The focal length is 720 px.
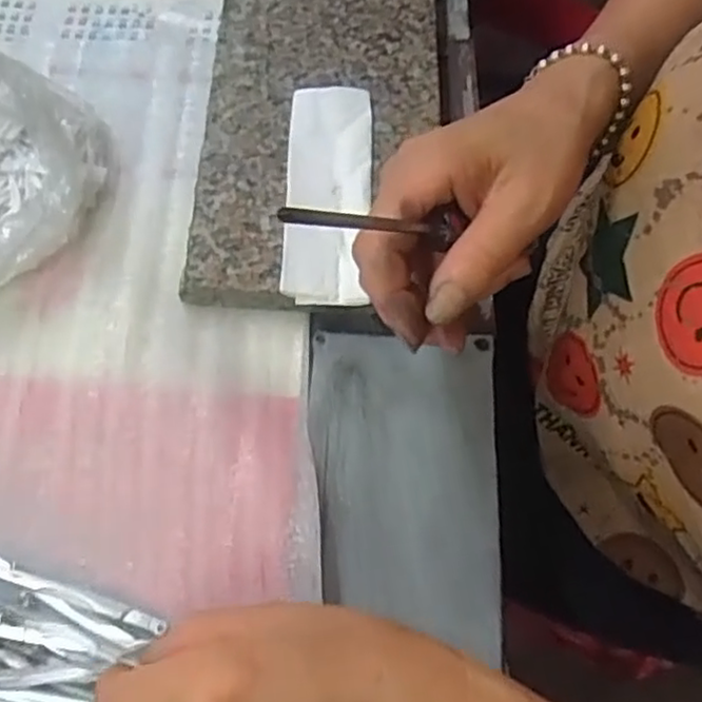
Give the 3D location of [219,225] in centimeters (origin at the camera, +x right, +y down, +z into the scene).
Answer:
(-7.0, -6.7, 37.1)

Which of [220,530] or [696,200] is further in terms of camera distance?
[220,530]

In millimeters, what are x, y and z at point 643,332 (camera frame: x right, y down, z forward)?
(123, -9, 317)

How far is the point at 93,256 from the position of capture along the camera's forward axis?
384 mm

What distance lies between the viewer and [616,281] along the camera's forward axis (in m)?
0.334

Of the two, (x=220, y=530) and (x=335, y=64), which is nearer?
(x=220, y=530)

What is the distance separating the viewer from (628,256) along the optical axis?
0.321 meters

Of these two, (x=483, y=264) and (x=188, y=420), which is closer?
(x=483, y=264)

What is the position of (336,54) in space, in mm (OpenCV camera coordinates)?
(-9, -176, 413)

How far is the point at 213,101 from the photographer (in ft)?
1.302

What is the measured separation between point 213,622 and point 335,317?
16.2cm

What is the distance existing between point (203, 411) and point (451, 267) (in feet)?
0.469

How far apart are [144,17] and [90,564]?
33.8cm

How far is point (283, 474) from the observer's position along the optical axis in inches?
13.23

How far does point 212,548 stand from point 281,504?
0.037 metres

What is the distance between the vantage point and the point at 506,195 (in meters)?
0.274

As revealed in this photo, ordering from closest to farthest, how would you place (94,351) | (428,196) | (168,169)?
(428,196), (94,351), (168,169)

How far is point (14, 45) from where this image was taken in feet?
1.429

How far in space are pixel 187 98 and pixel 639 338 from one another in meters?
0.291

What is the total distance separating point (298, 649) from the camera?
245 millimetres

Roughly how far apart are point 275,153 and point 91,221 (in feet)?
0.363

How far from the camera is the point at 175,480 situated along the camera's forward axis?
0.337 metres

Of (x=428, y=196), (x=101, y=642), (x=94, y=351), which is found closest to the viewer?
(x=428, y=196)
